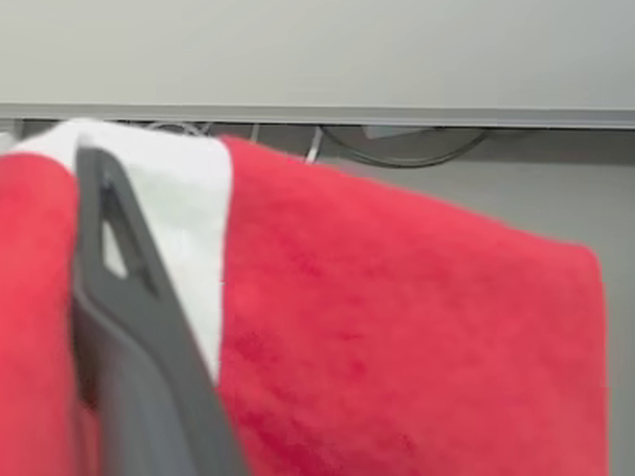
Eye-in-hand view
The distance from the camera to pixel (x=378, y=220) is 11 cm.
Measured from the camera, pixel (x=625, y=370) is 68 cm away.
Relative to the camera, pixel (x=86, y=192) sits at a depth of 8 cm.
